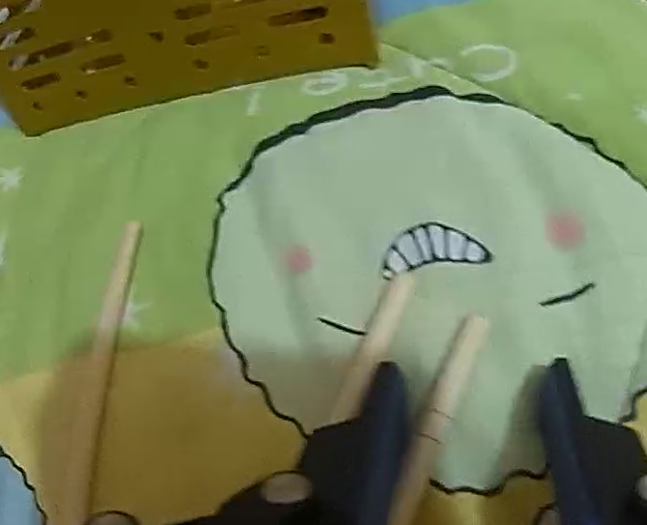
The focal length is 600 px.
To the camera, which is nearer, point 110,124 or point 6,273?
point 6,273

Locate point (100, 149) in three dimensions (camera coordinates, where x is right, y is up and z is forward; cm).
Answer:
(-8.1, 3.8, 20.0)

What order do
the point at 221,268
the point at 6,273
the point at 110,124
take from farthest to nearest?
the point at 110,124 → the point at 6,273 → the point at 221,268

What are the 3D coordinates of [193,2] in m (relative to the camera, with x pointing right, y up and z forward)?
(-0.045, 0.082, 0.177)

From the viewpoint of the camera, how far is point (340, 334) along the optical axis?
135 mm

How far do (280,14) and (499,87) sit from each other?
0.075 meters

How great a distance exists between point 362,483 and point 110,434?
3.07 inches

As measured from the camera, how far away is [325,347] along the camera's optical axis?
13.4cm

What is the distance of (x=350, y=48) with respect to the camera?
0.624 feet

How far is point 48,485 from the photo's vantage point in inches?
5.25

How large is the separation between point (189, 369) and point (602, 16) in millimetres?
169

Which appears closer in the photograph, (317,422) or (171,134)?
(317,422)

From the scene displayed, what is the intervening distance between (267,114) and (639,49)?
121 millimetres

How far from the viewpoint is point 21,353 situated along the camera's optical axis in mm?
158

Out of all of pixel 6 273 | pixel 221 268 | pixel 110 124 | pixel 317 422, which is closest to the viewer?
pixel 317 422

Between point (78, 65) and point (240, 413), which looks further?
point (78, 65)

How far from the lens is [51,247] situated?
0.583ft

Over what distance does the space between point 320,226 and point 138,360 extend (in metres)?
0.058

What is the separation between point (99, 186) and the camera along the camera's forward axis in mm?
187

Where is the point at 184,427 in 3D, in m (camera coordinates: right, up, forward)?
(-0.034, -0.038, 0.133)

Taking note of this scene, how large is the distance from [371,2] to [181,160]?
7.9 cm

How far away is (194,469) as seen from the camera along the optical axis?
0.416 feet

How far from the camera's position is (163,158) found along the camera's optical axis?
0.606 ft
